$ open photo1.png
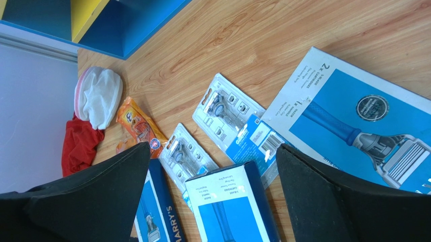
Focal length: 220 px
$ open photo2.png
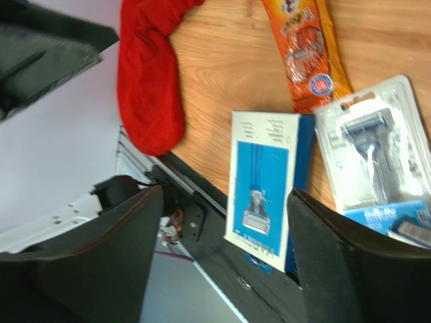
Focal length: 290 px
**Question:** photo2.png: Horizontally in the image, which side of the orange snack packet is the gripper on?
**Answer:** left

